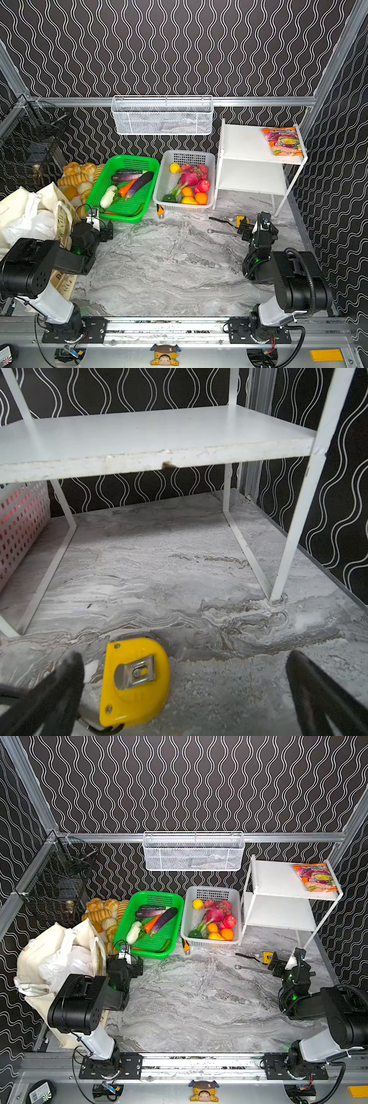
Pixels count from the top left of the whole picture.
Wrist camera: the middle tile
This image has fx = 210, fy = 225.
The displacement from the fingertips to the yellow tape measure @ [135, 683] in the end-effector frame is 0.038m to the left, 0.073m down and 0.036m forward.
